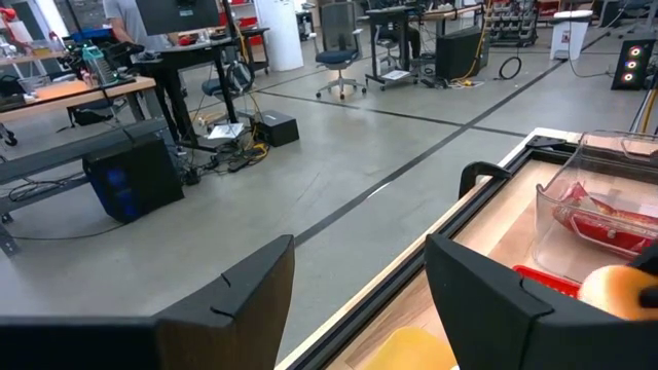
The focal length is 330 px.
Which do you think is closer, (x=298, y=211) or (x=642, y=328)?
(x=642, y=328)

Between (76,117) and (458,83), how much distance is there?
453.9cm

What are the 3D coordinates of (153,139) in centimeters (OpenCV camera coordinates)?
(-118.7, -32.7, 220.4)

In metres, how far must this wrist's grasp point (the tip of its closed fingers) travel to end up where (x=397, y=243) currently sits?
1.707

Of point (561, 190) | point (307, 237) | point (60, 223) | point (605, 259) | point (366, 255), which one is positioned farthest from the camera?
point (60, 223)

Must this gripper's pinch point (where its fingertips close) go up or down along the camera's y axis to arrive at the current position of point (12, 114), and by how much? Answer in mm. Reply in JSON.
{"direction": "up", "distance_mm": 433}

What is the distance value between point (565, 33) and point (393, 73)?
2.473 meters

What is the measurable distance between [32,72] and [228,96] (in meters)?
1.469

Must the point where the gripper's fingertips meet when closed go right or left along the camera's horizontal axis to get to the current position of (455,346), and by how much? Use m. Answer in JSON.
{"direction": "right", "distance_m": 0.022}

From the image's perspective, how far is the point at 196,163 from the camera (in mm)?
2906

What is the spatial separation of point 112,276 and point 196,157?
4.675 feet

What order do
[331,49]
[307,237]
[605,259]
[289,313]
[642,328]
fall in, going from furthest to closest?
[331,49]
[307,237]
[289,313]
[605,259]
[642,328]

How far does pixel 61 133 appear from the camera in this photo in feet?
11.679

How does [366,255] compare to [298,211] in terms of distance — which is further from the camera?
[298,211]

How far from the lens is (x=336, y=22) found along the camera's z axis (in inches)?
149.40

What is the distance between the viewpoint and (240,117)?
3491 millimetres

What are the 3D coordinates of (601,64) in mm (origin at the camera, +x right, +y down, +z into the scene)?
(3518, -1617, 4287)

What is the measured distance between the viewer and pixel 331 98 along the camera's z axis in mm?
4311

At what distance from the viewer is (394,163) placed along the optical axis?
8.376 feet

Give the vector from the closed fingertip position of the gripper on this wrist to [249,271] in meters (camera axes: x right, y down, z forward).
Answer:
(-0.029, 0.000, -0.034)

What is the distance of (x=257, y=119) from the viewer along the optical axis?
3.290 meters

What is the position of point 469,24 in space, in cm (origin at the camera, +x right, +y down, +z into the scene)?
(201.5, -240.8, 484.0)

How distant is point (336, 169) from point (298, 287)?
47.70 inches

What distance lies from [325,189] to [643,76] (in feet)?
11.656

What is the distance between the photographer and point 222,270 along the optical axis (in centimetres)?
173.5

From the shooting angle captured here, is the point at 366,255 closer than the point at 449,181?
Yes

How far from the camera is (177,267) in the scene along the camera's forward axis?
180.5 cm
